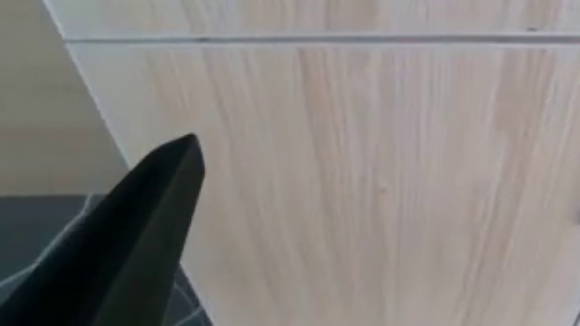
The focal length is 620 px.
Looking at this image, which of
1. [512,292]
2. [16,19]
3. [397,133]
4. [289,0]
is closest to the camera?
[289,0]

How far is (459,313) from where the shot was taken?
691mm

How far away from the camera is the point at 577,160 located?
45.0 centimetres

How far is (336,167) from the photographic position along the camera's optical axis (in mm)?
479

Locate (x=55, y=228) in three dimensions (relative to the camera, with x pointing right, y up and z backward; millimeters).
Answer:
(-491, -142, -1444)

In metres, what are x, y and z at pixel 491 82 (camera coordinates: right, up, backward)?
(0.132, 0.053, -0.391)

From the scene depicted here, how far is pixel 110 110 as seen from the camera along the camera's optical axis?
450mm

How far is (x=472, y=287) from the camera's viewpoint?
2.077 feet

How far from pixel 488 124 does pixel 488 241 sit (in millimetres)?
171

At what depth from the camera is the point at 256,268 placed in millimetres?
629

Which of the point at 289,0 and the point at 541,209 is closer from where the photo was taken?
the point at 289,0

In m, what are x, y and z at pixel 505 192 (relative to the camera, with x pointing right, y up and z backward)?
(0.176, -0.024, -0.488)

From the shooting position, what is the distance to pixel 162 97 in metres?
0.432

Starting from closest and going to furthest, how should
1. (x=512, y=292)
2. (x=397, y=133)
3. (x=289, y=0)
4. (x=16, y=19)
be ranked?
(x=289, y=0), (x=397, y=133), (x=512, y=292), (x=16, y=19)

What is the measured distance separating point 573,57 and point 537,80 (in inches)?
1.08

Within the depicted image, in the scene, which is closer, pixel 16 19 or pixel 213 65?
pixel 213 65

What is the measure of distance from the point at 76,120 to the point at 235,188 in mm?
851

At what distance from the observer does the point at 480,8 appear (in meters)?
0.346

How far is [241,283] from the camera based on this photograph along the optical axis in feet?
2.172

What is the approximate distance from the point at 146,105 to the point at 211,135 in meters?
0.048

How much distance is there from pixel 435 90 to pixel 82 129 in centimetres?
102.9

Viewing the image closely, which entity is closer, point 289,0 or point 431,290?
point 289,0

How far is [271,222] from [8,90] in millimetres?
853
